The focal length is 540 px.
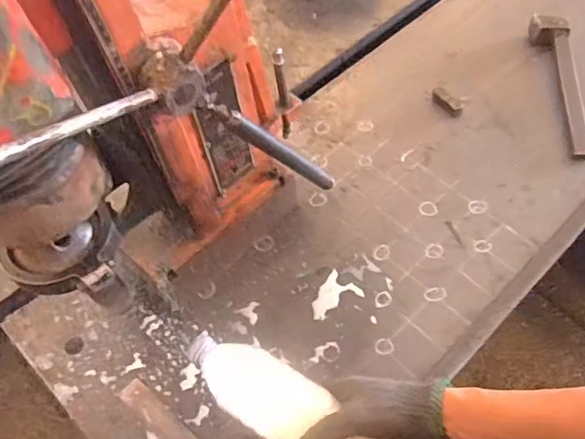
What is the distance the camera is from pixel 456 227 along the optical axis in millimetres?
805

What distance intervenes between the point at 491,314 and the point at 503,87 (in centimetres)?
44.8

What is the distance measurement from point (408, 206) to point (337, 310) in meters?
0.207

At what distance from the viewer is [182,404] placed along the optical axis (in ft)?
2.302

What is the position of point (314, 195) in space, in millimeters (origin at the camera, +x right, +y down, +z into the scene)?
(36, -37, 849)

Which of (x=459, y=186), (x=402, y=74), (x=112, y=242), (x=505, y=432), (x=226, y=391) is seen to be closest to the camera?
(x=505, y=432)

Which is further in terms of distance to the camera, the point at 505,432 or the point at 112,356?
the point at 112,356

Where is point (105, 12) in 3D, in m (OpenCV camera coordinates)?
(-0.146, -0.163, 0.463)

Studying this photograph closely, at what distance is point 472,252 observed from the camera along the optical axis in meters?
0.773

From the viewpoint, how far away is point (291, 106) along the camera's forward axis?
0.789 m

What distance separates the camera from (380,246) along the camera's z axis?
2.598 feet

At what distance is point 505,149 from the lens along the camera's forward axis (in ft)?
2.875

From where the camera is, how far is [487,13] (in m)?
1.044

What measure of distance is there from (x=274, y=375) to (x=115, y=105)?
300mm

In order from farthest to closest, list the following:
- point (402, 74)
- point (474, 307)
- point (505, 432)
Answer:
point (402, 74), point (474, 307), point (505, 432)

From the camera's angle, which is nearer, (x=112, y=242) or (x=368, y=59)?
(x=112, y=242)

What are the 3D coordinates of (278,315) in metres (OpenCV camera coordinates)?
(-0.018, 0.134, 0.756)

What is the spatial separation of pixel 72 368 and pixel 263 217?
0.330m

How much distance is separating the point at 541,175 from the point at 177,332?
60.2 centimetres

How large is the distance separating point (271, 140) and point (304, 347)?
0.918 ft

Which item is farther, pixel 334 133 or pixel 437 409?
pixel 334 133

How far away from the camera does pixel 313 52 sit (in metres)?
1.030

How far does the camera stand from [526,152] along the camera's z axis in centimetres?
86.5
